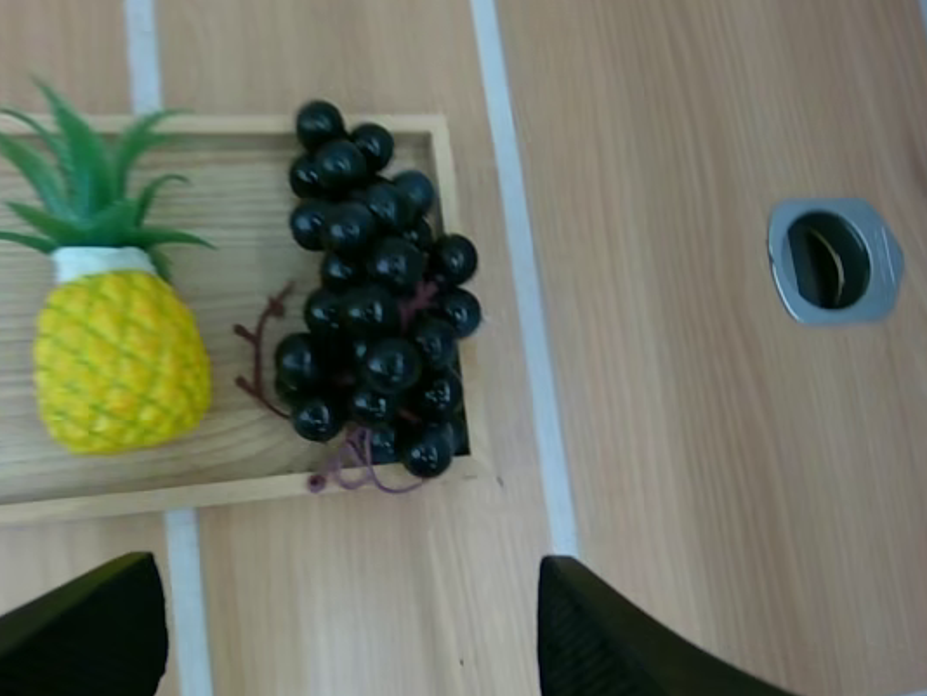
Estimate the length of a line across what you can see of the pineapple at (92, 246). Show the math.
Actual size ≈ 12.7 cm
Opposite edges: (46, 86), (151, 445)
Size in the image = √((151 - 46)² + (445 - 86)²) = 374 px
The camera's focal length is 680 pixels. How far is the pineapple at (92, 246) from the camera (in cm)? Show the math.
Depth = focal length · actual size / size in the image = 680 · 12.7 / 374 = 23.1 cm
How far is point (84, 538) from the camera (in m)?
0.27
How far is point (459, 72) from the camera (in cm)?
33.1
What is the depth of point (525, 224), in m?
0.33
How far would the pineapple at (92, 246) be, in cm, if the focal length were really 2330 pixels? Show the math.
Depth = focal length · actual size / size in the image = 2330 · 12.7 / 374 = 79.1 cm
